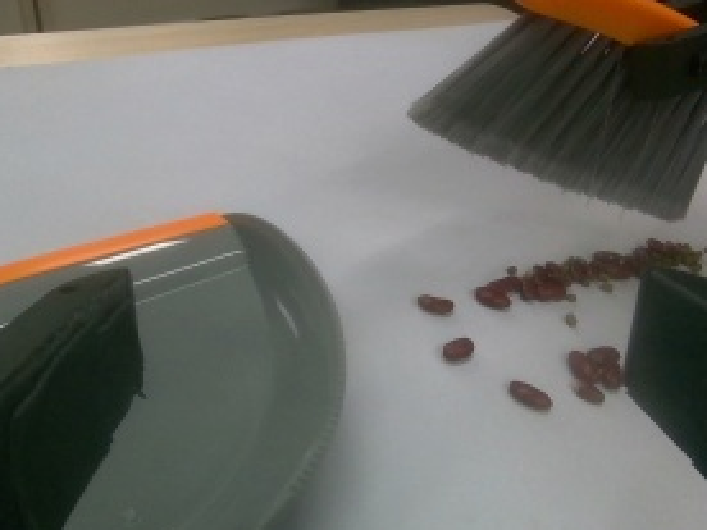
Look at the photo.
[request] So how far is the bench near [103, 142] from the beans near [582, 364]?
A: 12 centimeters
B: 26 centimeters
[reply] B: 26 centimeters
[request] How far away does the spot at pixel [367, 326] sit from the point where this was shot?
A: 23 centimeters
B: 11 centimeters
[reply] A: 23 centimeters
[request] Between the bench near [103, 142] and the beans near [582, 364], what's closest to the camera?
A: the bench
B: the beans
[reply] B: the beans
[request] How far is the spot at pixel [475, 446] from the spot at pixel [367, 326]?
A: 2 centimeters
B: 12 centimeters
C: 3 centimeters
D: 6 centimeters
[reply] D: 6 centimeters
